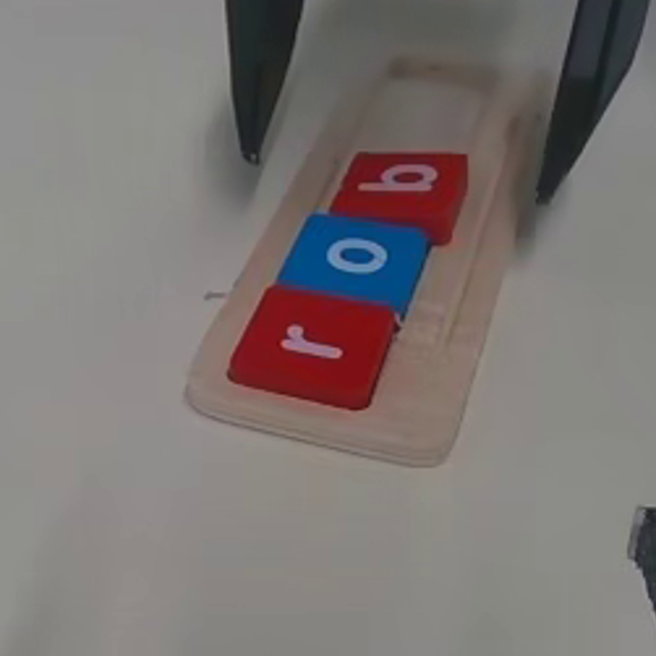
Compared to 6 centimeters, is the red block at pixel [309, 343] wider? nope
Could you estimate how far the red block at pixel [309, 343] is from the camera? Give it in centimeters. 21.9
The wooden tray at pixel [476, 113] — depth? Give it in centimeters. 28.8
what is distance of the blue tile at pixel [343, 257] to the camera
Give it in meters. 0.239
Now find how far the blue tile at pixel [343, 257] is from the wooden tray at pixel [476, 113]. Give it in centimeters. 8.4
